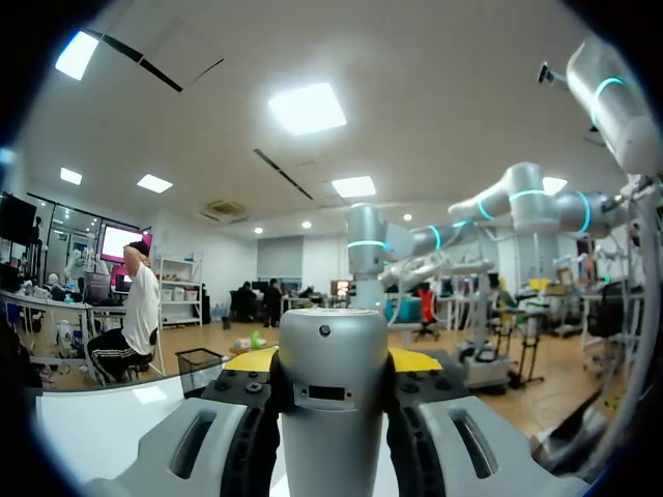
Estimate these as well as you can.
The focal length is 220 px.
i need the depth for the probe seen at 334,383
~0.07 meters
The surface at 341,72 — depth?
~1.33 meters
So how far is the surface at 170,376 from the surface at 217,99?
~2.19 meters
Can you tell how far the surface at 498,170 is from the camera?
~2.42 meters
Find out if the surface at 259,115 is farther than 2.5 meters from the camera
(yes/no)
no
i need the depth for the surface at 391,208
~4.14 meters
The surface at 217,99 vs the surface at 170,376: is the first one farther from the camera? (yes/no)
yes
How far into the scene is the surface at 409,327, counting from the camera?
~1.45 meters
